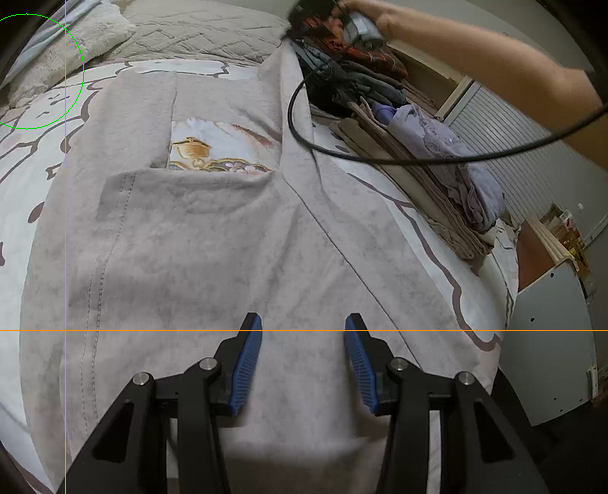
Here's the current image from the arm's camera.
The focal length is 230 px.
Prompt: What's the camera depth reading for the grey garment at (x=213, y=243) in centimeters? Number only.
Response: 12.4

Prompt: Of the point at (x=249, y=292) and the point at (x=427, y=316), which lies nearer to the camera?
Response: point at (x=249, y=292)

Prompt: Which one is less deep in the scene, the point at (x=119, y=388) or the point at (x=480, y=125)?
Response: point at (x=119, y=388)

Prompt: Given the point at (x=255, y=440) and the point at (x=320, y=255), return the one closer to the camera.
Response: point at (x=255, y=440)

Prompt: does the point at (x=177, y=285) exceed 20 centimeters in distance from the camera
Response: no

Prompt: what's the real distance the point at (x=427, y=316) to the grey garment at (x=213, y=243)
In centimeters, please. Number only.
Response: 15.4

